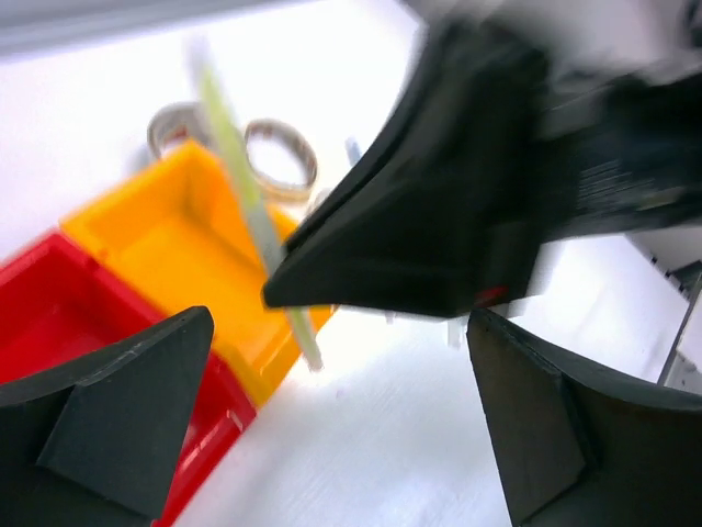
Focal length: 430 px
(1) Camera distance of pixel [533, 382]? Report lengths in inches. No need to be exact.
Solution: about 4 inches
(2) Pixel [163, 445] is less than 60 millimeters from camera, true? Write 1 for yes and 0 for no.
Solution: 0
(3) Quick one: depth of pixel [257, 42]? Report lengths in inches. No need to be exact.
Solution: about 21 inches
